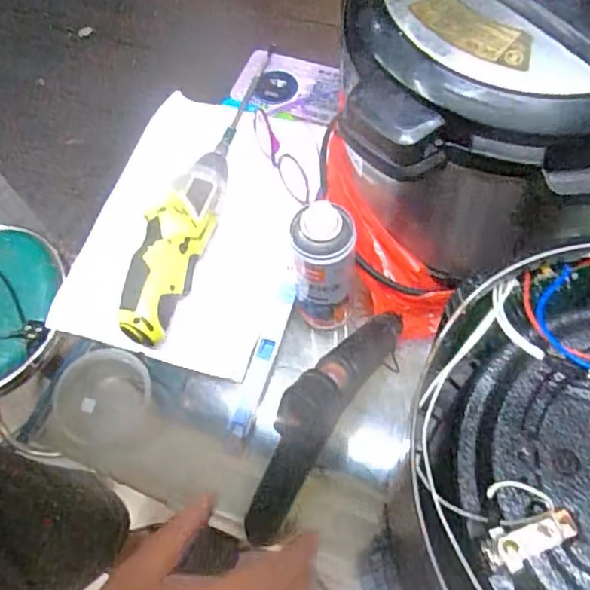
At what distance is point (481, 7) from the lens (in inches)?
15.11

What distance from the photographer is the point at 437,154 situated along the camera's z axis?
0.383 metres

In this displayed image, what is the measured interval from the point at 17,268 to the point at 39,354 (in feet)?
0.540

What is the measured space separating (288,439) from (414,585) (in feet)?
0.509

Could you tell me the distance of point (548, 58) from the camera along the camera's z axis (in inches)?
14.02

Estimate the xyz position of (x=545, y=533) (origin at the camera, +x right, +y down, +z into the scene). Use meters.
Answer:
(0.121, 0.114, 0.288)

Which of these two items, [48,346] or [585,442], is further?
[48,346]

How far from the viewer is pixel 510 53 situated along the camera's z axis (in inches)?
14.27

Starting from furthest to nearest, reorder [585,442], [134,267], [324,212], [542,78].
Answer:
[134,267] > [324,212] > [542,78] > [585,442]

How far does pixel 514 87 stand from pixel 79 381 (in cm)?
43.1

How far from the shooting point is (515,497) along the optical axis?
1.024 feet

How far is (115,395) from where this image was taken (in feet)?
1.797

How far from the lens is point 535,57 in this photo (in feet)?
1.170

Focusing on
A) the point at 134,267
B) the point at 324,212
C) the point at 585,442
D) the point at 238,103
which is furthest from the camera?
the point at 238,103

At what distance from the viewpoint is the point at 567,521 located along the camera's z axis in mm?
297

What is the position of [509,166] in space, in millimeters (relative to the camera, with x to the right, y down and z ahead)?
(142, -86, 383)

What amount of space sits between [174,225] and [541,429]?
366 millimetres

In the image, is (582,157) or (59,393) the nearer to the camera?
(582,157)

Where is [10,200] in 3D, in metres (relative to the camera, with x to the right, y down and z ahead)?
(-0.656, -0.223, 1.404)

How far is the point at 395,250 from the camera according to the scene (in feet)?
1.734

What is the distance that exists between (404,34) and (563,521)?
11.94 inches

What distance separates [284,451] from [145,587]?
0.375ft

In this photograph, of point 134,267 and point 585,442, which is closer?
point 585,442
